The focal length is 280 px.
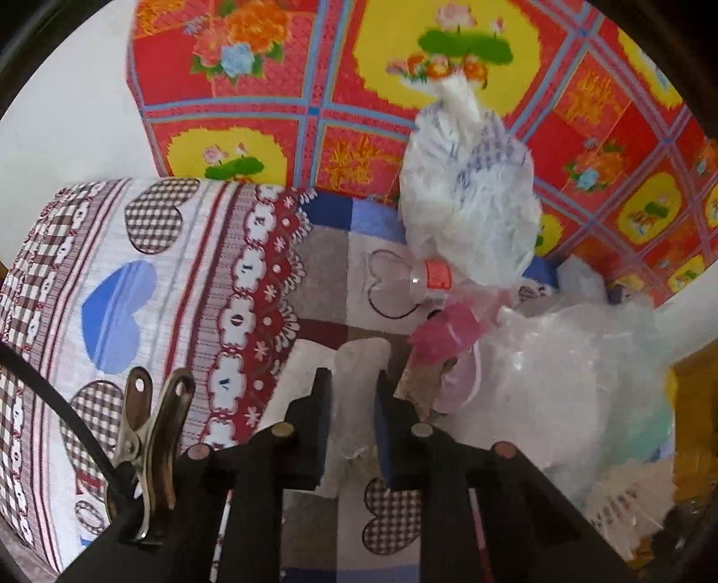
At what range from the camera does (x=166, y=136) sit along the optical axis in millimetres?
165

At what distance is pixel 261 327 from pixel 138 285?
10.4 centimetres

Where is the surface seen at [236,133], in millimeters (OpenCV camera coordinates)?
(-89, -136, 175)

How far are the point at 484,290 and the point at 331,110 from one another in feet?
0.563

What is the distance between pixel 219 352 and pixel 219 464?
10.1 centimetres

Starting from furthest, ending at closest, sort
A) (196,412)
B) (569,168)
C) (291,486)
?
(569,168), (196,412), (291,486)

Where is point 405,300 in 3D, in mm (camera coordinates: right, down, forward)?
(41, -4, 199)

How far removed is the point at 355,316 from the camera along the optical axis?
0.185 m

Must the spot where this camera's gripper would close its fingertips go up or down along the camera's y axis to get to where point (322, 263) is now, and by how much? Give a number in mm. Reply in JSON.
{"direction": "up", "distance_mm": 64}

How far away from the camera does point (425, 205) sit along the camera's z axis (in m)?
0.157

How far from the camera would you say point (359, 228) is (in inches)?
8.58

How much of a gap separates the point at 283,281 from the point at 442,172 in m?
0.125

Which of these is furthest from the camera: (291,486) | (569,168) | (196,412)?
(569,168)

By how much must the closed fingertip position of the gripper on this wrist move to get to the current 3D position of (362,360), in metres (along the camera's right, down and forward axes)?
(0.007, -0.007, 0.008)

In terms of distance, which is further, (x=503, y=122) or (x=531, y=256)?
(x=531, y=256)

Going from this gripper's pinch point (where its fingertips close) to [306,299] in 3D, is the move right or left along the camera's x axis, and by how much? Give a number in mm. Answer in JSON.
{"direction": "left", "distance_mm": 28}

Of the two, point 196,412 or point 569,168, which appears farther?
point 569,168

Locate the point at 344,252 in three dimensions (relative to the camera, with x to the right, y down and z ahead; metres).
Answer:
(-0.004, -0.039, 0.205)

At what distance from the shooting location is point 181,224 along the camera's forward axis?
186 millimetres

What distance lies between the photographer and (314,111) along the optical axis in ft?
0.534

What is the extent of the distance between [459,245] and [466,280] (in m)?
0.027

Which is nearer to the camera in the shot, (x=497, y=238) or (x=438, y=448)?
(x=438, y=448)

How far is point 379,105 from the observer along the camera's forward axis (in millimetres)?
156

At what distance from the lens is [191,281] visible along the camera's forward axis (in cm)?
17.0

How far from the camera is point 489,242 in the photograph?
0.573 feet

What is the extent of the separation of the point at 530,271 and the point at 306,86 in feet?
0.889

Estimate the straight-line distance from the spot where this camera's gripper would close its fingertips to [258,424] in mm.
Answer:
62
